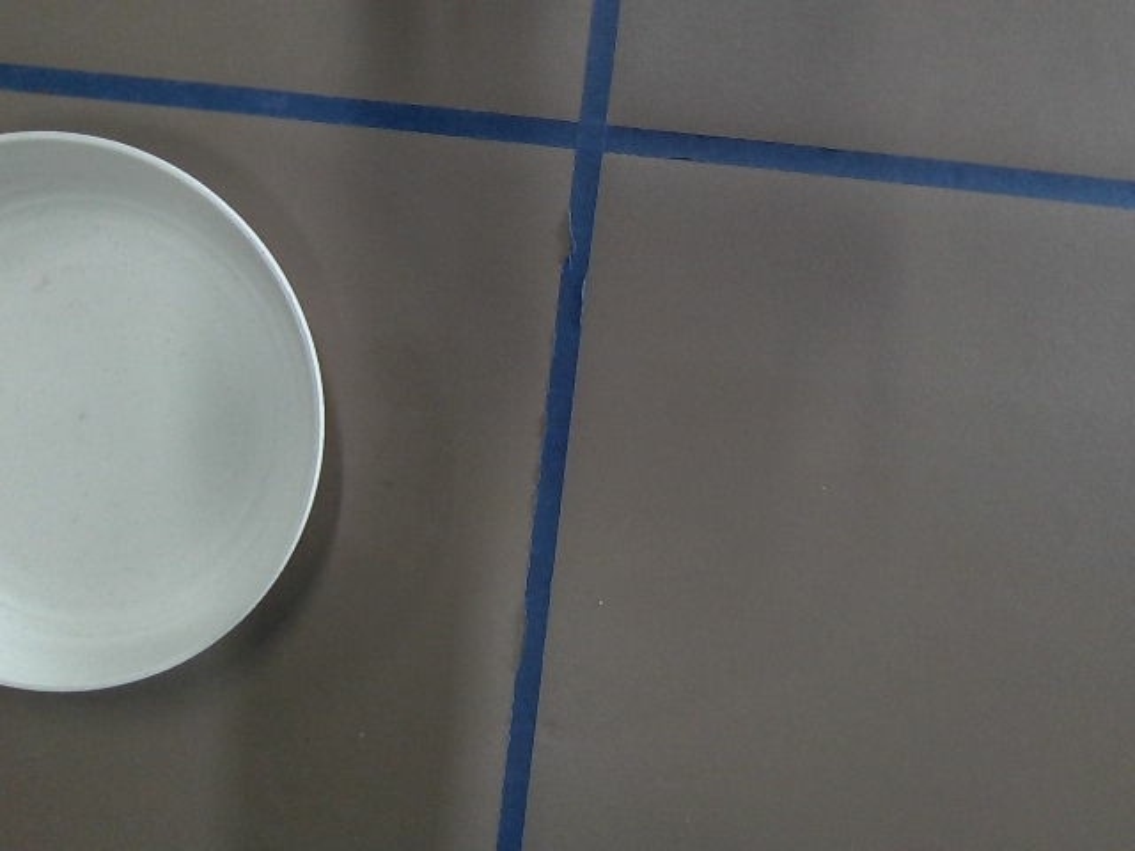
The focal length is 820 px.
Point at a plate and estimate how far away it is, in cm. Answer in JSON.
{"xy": [164, 390], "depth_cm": 31.8}
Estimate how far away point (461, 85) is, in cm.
31.0
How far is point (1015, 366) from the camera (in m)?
0.311
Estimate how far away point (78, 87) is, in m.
0.315
